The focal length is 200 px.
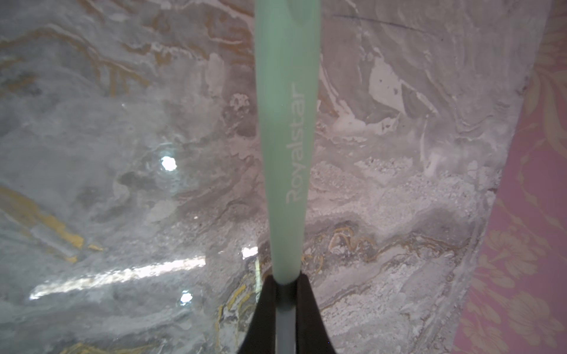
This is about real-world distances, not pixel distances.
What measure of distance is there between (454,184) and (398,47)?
4.59 inches

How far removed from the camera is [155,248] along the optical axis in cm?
10.5

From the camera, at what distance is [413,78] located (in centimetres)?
12.7

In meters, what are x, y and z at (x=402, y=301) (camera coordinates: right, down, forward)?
(0.107, 0.108, 0.181)

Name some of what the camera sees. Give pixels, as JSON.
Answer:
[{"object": "spatula", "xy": [285, 137]}]

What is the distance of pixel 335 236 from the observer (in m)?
0.140

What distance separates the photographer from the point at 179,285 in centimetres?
11.4

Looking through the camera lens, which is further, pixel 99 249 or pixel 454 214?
pixel 454 214

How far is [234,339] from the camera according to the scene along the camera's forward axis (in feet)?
0.445

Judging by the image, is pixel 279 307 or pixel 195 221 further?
pixel 195 221

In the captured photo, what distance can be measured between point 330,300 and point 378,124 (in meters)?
0.127

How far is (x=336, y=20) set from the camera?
0.344ft

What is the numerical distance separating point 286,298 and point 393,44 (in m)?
0.141

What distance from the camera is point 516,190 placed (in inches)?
7.87

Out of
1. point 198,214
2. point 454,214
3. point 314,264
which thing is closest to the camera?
point 198,214

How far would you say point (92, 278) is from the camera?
10.0 centimetres

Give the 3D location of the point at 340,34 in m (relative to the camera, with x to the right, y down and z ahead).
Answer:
(0.030, -0.070, 0.107)

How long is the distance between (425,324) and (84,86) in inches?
12.25
